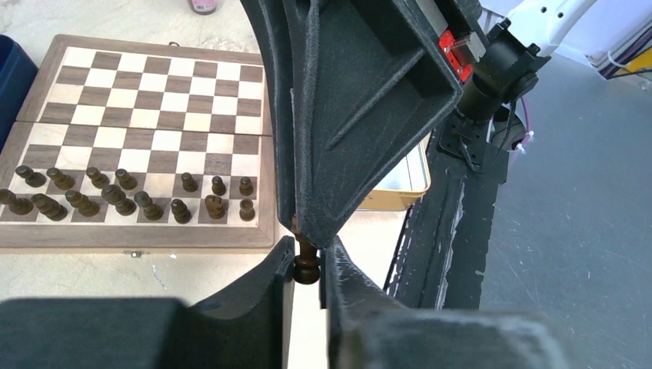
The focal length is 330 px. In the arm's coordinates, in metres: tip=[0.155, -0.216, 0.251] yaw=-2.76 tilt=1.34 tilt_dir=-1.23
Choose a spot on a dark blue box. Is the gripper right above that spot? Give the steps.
Dark blue box: pixel (19, 69)
Where the gripper would land: (313, 243)
Error right in the image ~ -0.323 m
Error up in the image ~ 0.250 m
Image right, in the arm's axes = (cos(yaw), sin(yaw)) = (cos(-2.76), sin(-2.76)) = (-0.928, -0.372)
Image up, in the arm's axes = (-sin(yaw), cos(yaw)) = (0.372, -0.928)
Move = error right * image right + error up * image up = -0.323 * (-0.928, -0.372) + 0.250 * (0.372, -0.928) = (0.393, -0.112) m
Goal = tip + move = (0.155, -0.216) + (0.393, -0.112) = (0.548, -0.328) m
Distance to move = sqrt(0.393**2 + (-0.112)**2) = 0.409 m
Lined up (within 0.02 m)? 0.409 >= 0.02, so no
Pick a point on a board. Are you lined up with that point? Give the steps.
Board: pixel (148, 109)
Where the gripper would land: (313, 243)
Error right in the image ~ -0.187 m
Error up in the image ~ 0.230 m
Image right, in the arm's axes = (cos(yaw), sin(yaw)) = (cos(-2.76), sin(-2.76)) = (-0.928, -0.372)
Image up, in the arm's axes = (-sin(yaw), cos(yaw)) = (0.372, -0.928)
Move = error right * image right + error up * image up = -0.187 * (-0.928, -0.372) + 0.230 * (0.372, -0.928) = (0.259, -0.144) m
Goal = tip + move = (0.155, -0.216) + (0.259, -0.144) = (0.414, -0.360) m
Distance to move = sqrt(0.259**2 + (-0.144)**2) = 0.296 m
Lined up (within 0.02 m)? 0.296 >= 0.02, so no
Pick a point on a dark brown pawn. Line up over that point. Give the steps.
Dark brown pawn: pixel (34, 178)
Where the gripper would land: (313, 243)
Error right in the image ~ -0.265 m
Error up in the image ~ 0.120 m
Image right, in the arm's axes = (cos(yaw), sin(yaw)) = (cos(-2.76), sin(-2.76)) = (-0.928, -0.372)
Image up, in the arm's axes = (-sin(yaw), cos(yaw)) = (0.372, -0.928)
Move = error right * image right + error up * image up = -0.265 * (-0.928, -0.372) + 0.120 * (0.372, -0.928) = (0.291, -0.013) m
Goal = tip + move = (0.155, -0.216) + (0.291, -0.013) = (0.446, -0.229) m
Distance to move = sqrt(0.291**2 + (-0.013)**2) = 0.291 m
Already lined up (within 0.02 m)? 0.291 >= 0.02, so no
